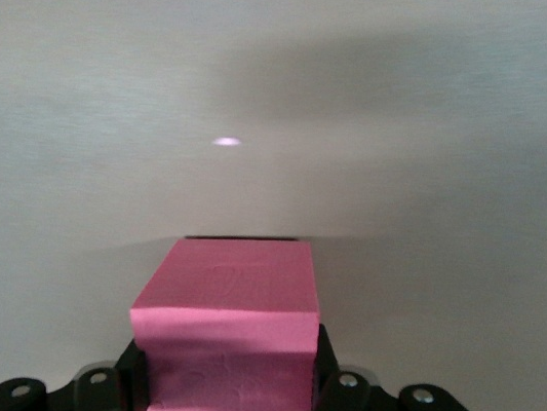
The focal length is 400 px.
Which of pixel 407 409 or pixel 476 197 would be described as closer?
pixel 407 409

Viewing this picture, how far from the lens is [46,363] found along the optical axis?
20.4cm

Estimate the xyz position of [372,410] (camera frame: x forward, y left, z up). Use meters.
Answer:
(0.108, -0.026, -0.055)

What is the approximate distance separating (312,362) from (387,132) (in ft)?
0.326

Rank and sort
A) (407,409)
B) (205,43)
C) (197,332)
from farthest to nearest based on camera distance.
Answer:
(205,43)
(197,332)
(407,409)

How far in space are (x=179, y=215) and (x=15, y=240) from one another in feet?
0.268

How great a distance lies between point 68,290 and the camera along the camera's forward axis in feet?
0.631

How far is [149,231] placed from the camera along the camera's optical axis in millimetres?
184

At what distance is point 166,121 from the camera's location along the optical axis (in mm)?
171

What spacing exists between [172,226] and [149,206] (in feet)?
0.047

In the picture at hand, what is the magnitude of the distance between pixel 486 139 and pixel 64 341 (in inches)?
8.82

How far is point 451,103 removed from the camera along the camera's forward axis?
169mm

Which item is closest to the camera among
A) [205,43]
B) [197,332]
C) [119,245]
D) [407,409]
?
[407,409]

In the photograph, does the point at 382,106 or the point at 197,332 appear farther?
the point at 382,106

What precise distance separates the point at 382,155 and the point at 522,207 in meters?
0.068

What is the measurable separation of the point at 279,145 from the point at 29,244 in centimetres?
12.9

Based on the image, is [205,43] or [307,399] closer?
[307,399]

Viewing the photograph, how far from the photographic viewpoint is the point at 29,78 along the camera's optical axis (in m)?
0.166

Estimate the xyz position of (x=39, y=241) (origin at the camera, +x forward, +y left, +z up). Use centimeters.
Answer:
(18.6, 11.2, -1.7)

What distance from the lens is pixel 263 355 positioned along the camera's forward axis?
127 millimetres

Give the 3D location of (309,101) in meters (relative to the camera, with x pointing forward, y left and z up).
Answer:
(0.168, -0.015, 0.044)

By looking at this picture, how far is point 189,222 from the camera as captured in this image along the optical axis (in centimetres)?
18.3

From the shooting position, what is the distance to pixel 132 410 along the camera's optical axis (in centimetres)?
12.1
